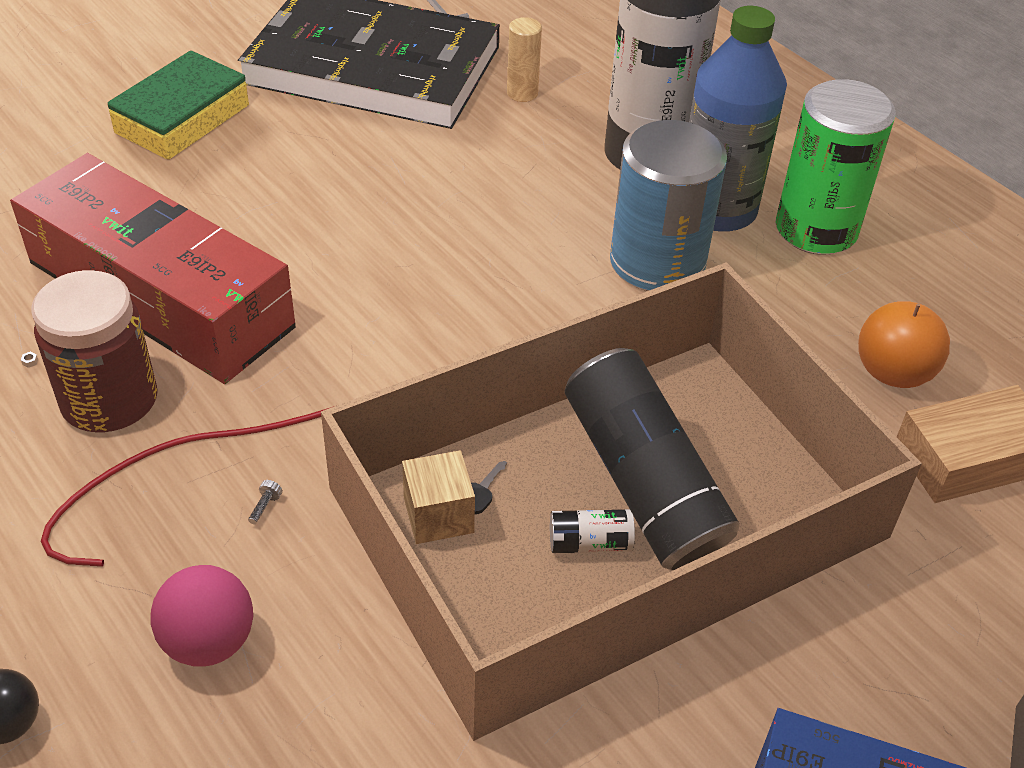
What's the 3D distance the sponge near (x=178, y=104) to the can near (x=834, y=165), in centimetres? A rough figure will do. Reply in plain English.
Answer:
In the real scene, the sponge near (x=178, y=104) and the can near (x=834, y=165) are separated by 53 centimeters, point to point.
I'd like to know which is nearer the camera: the sponge near (x=178, y=104) or the block near (x=438, y=497). Reply in plain English.
Answer:
In the comparison between the sponge near (x=178, y=104) and the block near (x=438, y=497), the closer to the camera is the block.
How far does the camera sit from the bottle near (x=742, y=111), in centimetres? A rough figure will do. Reply in plain English.
Answer:
In camera coordinates, the bottle near (x=742, y=111) has a depth of 93 centimeters.
Is the distance from the camera to the can near (x=834, y=165) smaller than the distance from the camera to pixel (x=1014, y=693)? Write 1 for yes and 0 for no.
Answer:
0
How much distance separates the camera from pixel (x=335, y=221), in centimetres? A rough figure will do. Reply in plain English.
Answer:
In camera coordinates, pixel (x=335, y=221) has a depth of 100 centimeters.
How long would a straight line from the bottle near (x=742, y=111) to pixel (x=335, y=221) be, in centimetres? A rough figure will do. Reply in plain English.
Answer:
Pixel (x=335, y=221) lies at a distance from the bottle near (x=742, y=111) of about 32 centimeters.
Need depth of pixel (x=813, y=44) from the camera. In centimetres, please. A rough figure will do. Reply in plain English.
Answer:
The scene depth at pixel (x=813, y=44) is 241 centimeters.
